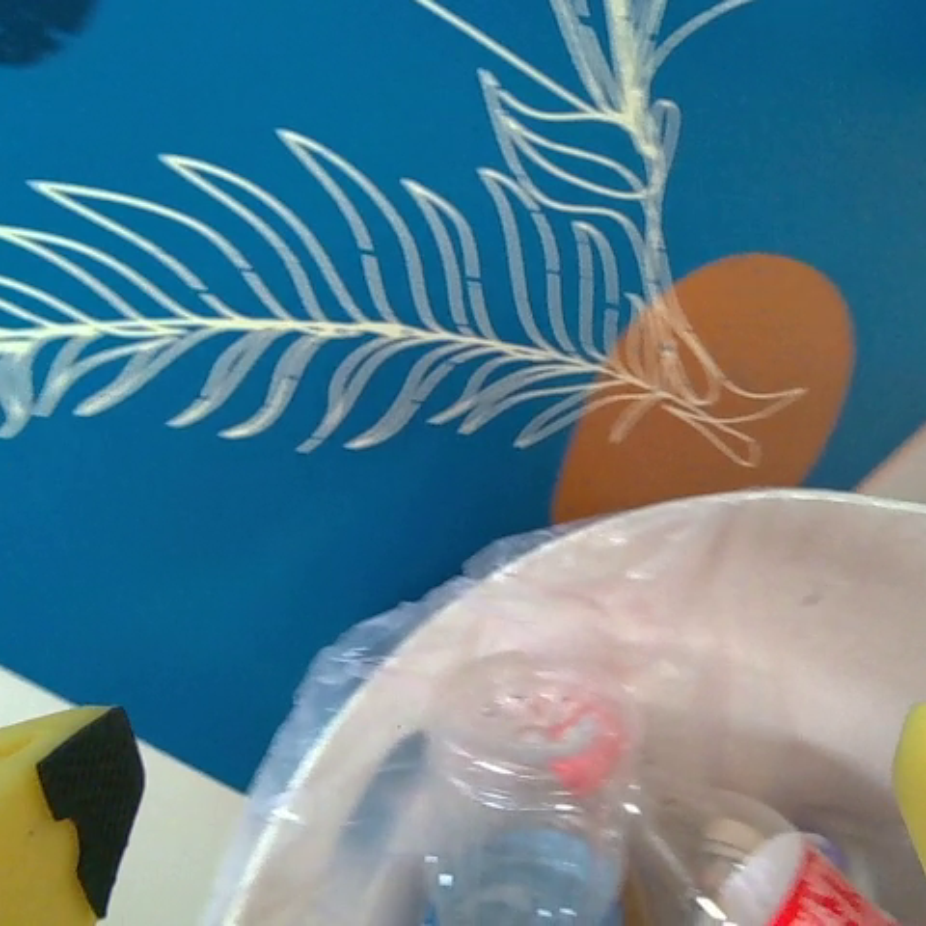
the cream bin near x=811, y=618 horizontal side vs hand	Right
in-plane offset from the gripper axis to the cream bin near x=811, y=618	0.100 meters to the right; 0.084 meters down
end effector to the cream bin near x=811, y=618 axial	0.136 meters
